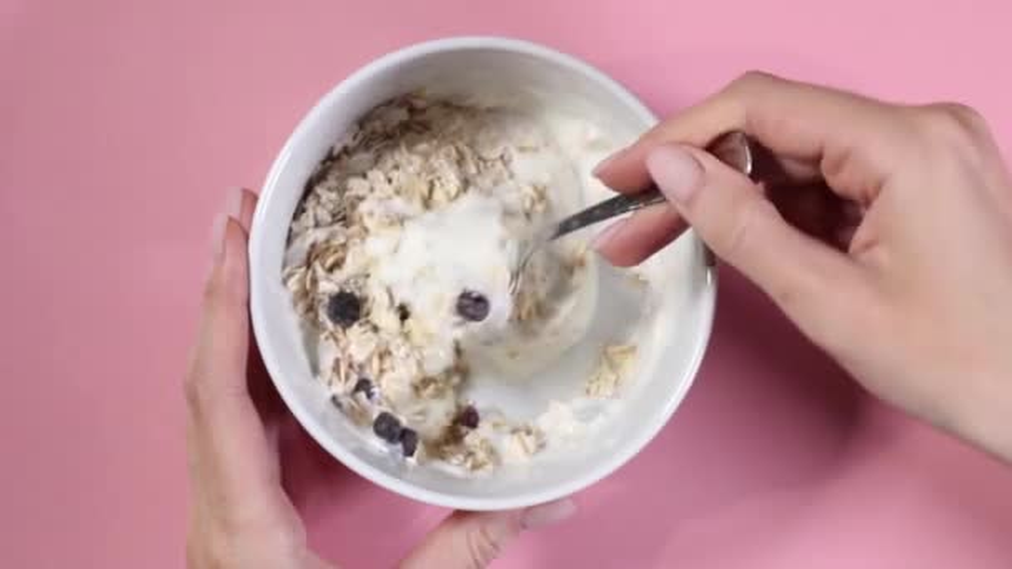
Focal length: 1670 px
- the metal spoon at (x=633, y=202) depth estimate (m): 0.515
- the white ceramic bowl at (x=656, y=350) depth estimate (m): 0.534
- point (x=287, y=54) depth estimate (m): 0.584
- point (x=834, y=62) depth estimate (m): 0.592
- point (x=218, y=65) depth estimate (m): 0.584
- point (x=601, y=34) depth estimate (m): 0.588
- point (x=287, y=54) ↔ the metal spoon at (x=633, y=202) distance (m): 0.146
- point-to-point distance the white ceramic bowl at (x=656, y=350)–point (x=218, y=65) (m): 0.184
